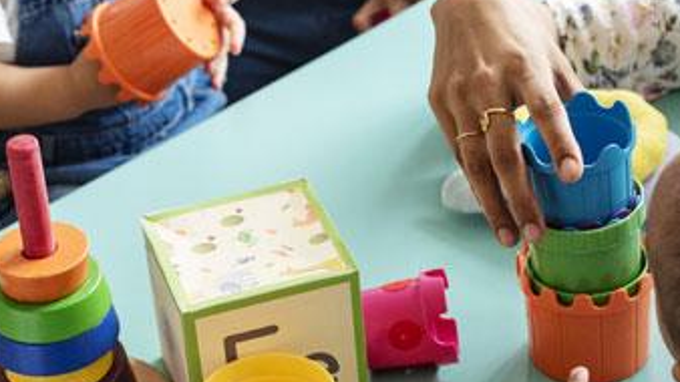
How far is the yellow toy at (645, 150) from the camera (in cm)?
155.6
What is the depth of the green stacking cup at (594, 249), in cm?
135.0
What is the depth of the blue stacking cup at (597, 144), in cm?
133.6
